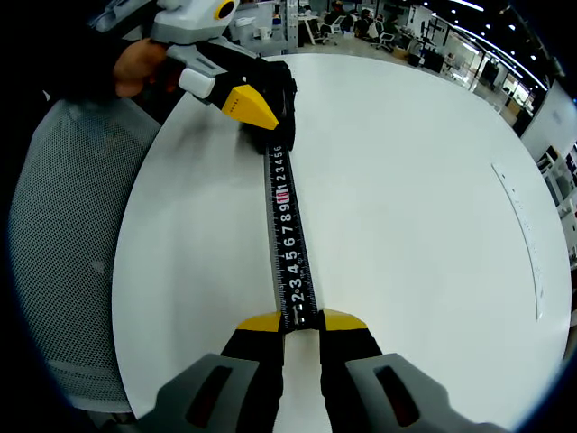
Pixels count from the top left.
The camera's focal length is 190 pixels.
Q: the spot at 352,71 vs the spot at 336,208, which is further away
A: spot at 352,71
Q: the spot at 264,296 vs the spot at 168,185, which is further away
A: spot at 168,185
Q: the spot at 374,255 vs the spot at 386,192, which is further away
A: spot at 386,192
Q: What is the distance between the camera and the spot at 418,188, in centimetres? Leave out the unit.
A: 17.0
